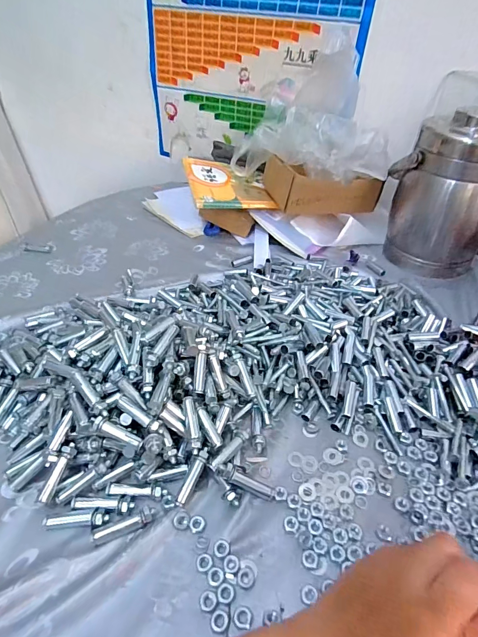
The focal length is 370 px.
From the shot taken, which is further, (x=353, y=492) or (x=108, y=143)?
(x=108, y=143)

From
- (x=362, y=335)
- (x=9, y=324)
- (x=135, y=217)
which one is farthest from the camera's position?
(x=135, y=217)

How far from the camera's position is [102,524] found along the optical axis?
1.035 feet

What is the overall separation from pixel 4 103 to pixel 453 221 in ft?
4.144

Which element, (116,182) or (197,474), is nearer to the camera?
(197,474)

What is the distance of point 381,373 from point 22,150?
4.207ft

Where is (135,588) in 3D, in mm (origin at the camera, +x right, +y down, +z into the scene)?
(-80, 209, 286)

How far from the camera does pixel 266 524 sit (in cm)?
32.4

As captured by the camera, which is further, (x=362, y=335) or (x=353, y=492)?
(x=362, y=335)

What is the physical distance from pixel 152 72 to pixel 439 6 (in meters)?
0.590

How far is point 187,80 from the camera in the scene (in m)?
0.832

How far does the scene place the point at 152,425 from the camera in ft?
1.117

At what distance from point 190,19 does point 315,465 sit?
87.1 centimetres

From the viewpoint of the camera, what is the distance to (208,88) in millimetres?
827

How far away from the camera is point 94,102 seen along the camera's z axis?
1006mm

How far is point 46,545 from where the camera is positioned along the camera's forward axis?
1.016 feet

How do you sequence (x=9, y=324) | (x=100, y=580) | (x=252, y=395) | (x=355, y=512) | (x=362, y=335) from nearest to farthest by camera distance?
(x=100, y=580)
(x=355, y=512)
(x=252, y=395)
(x=362, y=335)
(x=9, y=324)

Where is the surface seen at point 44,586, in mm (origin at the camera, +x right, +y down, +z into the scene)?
(-151, 208, 286)

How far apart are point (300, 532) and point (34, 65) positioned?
1281 millimetres

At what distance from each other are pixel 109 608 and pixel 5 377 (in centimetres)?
26.9

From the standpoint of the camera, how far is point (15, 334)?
481mm

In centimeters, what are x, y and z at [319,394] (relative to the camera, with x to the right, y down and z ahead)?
(9.0, 8.6, 41.5)

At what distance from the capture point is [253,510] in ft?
1.090
